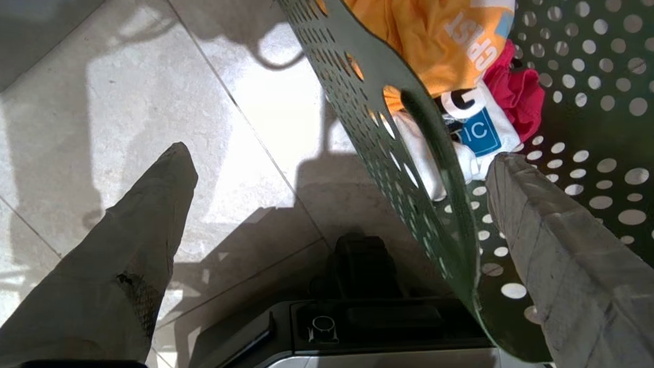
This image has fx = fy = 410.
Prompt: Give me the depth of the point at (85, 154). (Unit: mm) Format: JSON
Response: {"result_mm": 519}

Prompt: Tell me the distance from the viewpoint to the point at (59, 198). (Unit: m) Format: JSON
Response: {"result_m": 0.529}

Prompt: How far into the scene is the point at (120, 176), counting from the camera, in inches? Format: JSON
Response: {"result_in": 21.2}

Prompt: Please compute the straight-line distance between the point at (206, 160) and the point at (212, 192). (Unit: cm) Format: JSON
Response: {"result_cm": 4.7}

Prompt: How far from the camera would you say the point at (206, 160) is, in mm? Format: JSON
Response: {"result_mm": 551}

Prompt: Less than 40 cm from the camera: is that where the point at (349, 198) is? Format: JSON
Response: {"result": false}

